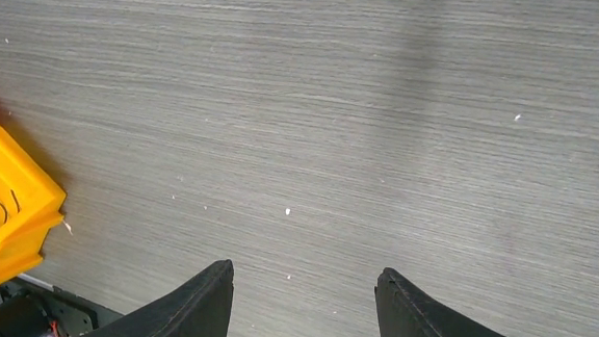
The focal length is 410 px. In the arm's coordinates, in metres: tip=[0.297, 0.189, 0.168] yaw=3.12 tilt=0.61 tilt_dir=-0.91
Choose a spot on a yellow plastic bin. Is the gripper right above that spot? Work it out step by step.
Yellow plastic bin: pixel (2, 176)
Where the gripper would land: (395, 168)
Error right in the picture ≈ -0.359 m
Error up in the picture ≈ -0.041 m
Picture right, in the arm's axes = (cos(yaw), sin(yaw)) = (cos(3.12), sin(3.12)) = (-1.000, 0.022)
Picture up, in the arm's axes = (-sin(yaw), cos(yaw)) = (-0.022, -1.000)
Move = error right × picture right + error up × picture up = -0.359 × (-1.000, 0.022) + (-0.041) × (-0.022, -1.000) = (0.360, 0.033) m
Target = tip + move = (0.297, 0.189) + (0.360, 0.033) = (0.657, 0.222) m
Length of the move = √(0.360² + 0.033²) = 0.362 m
Lined up (within 0.02 m)? 0.362 ≥ 0.02, so no
